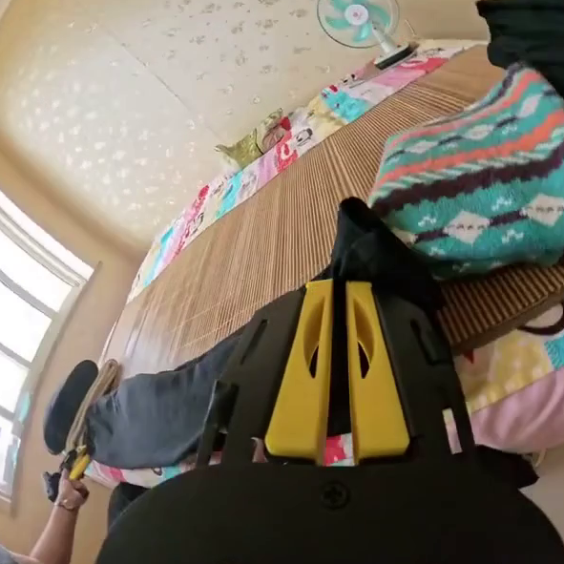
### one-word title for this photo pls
Bedroom

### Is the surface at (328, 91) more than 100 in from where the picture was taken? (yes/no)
No

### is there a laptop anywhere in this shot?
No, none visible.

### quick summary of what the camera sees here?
A black and yellow gripper is over a bed covered with a slatted brown mat, with dark clothing and a teal patterned fabric item on it, while a person's hand is at the left near a window.

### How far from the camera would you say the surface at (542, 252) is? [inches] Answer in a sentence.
It's about 7.2 in away.

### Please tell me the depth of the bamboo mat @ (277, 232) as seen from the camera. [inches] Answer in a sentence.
It's 29.7 in away.

